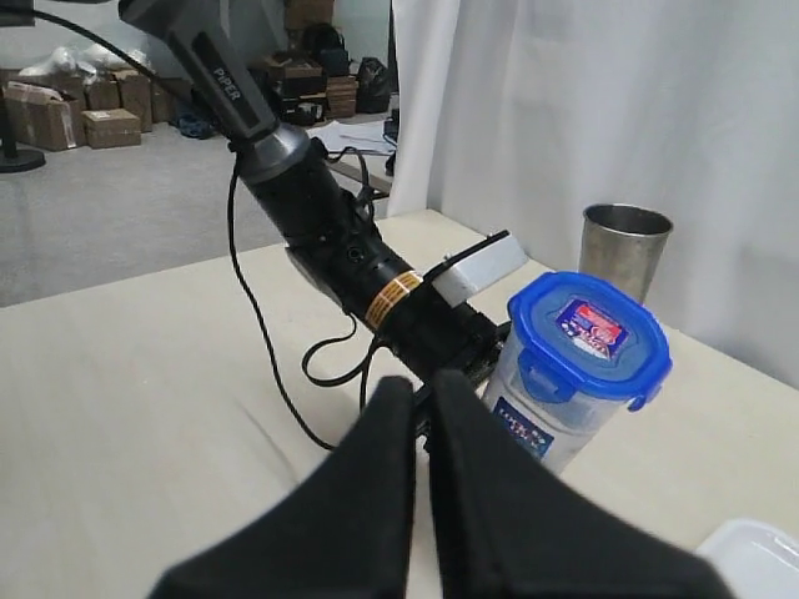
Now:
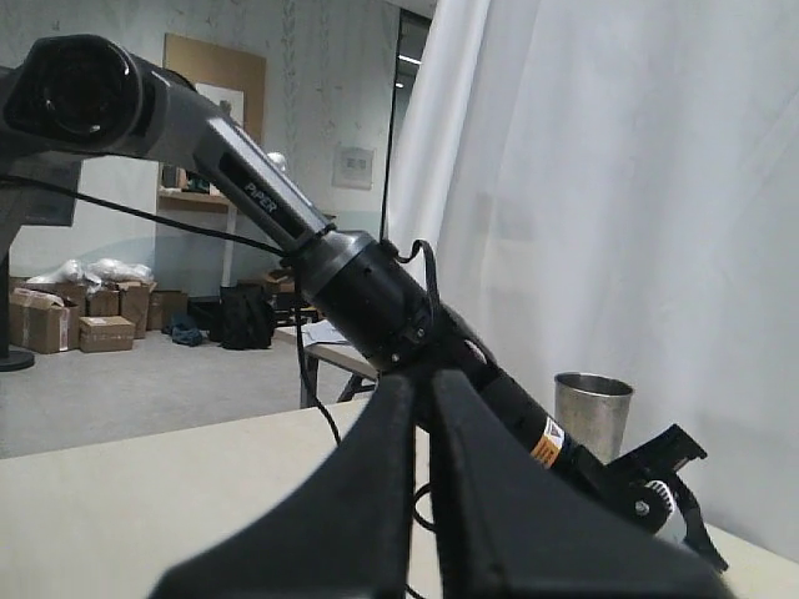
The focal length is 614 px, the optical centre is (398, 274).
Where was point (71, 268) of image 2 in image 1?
[62, 58]
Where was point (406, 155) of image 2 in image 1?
out of view
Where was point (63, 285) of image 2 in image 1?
[57, 76]
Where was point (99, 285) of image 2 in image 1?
[94, 75]
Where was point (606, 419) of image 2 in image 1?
[638, 260]
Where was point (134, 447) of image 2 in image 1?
[139, 290]
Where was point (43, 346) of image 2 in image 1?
[50, 143]
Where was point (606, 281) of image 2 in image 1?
[653, 93]
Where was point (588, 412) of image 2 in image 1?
[619, 252]
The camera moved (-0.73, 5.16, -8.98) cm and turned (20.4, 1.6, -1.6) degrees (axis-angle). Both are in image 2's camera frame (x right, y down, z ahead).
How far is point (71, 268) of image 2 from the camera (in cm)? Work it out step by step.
In image 1: (62, 58)
Lens distortion: small
With the camera's turn undone = (62, 58) rotated by (-20.4, -1.6, 1.6) degrees = (63, 274)
Disparity in x = 63 - 71 = -8 px, too small to triangulate
Estimated depth ≈ 430.5 cm
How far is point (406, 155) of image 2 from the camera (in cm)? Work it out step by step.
In image 1: out of view, so can't triangulate
Estimated depth ≈ 105.4 cm
